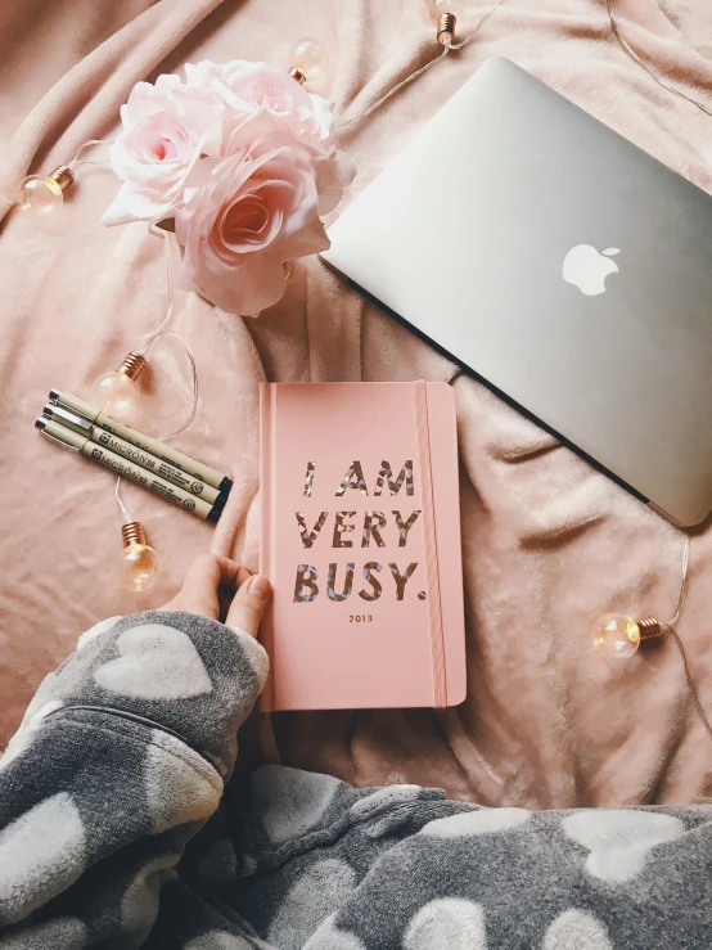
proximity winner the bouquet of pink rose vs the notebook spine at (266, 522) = the bouquet of pink rose
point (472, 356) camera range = 70.8 centimeters
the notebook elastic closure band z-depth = 70.7 centimeters
